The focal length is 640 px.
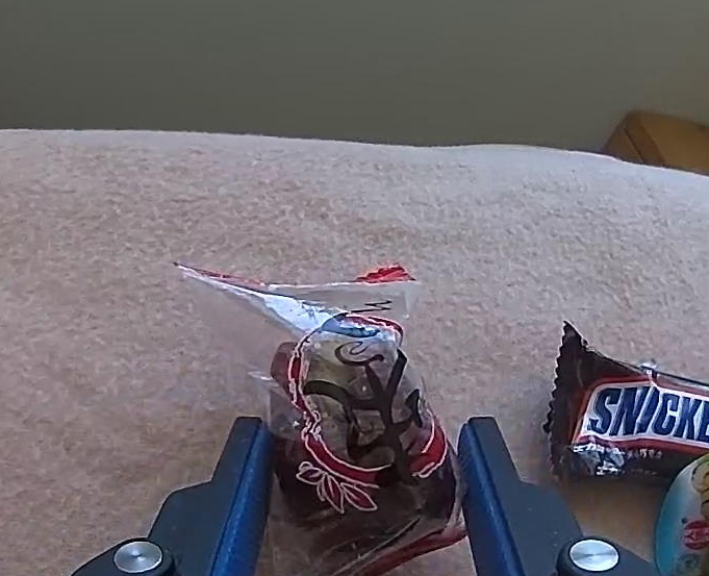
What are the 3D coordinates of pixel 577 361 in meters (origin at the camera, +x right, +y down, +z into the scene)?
(0.058, 0.019, 0.159)

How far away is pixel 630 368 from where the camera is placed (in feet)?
0.506

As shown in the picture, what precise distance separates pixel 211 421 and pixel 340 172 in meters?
0.090

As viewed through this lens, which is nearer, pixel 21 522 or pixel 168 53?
pixel 21 522

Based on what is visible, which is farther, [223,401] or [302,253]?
[302,253]

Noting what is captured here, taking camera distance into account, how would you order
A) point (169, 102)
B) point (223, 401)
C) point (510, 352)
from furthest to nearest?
point (169, 102), point (510, 352), point (223, 401)

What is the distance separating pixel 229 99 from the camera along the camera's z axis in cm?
63.4

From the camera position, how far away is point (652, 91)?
0.737 metres

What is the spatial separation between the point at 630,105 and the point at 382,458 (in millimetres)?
782

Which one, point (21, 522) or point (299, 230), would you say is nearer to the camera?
point (21, 522)

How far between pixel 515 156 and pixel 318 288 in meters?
0.127

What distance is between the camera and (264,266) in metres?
0.167

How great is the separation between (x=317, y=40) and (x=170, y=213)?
48.0 cm

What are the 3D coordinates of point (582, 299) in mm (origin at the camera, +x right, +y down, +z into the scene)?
(69, 4, 187)

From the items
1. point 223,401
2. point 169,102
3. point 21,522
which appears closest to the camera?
point 21,522

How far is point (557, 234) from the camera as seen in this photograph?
20.1 cm

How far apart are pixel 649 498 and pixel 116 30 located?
56.8 cm

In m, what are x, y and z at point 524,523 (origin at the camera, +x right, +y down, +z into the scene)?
(0.024, 0.034, 0.086)

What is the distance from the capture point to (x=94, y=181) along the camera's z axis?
0.168 metres

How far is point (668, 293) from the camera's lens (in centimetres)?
19.8

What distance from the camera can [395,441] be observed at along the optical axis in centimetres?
10.7

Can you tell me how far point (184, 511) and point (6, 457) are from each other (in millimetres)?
57

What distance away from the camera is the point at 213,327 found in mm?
136
